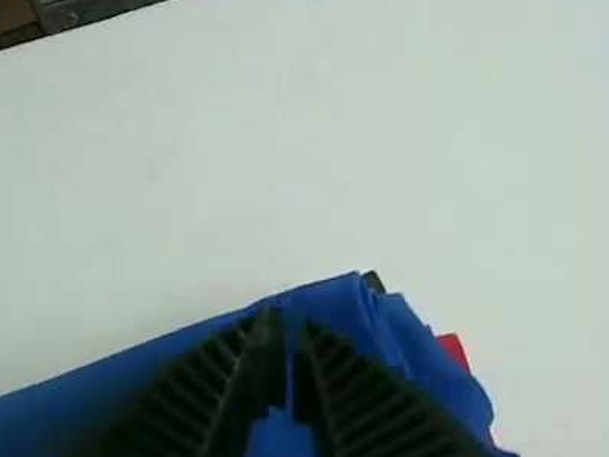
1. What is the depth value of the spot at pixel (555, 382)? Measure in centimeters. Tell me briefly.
Around 22.5 centimeters.
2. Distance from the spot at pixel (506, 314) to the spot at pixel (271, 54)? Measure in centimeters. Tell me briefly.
Estimated: 14.1 centimeters.
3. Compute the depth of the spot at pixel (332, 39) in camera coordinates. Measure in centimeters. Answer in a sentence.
It's 29.2 centimeters away.
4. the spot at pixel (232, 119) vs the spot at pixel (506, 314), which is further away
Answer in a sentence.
The spot at pixel (232, 119) is further.
